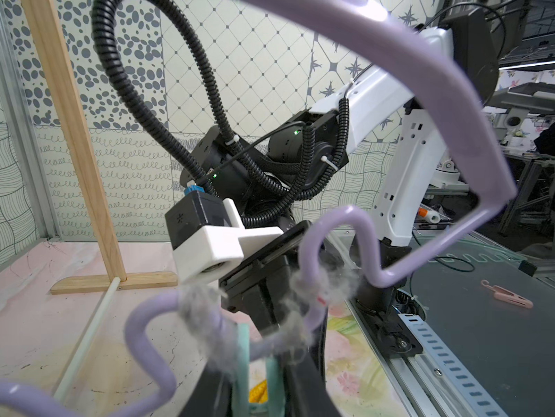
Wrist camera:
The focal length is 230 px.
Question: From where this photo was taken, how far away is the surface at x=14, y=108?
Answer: It's 0.472 m away.

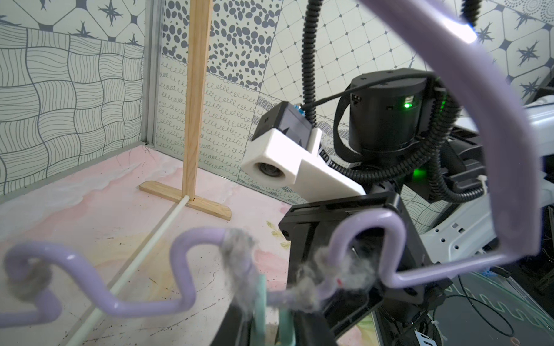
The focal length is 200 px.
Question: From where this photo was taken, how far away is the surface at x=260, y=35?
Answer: It's 0.539 m away.

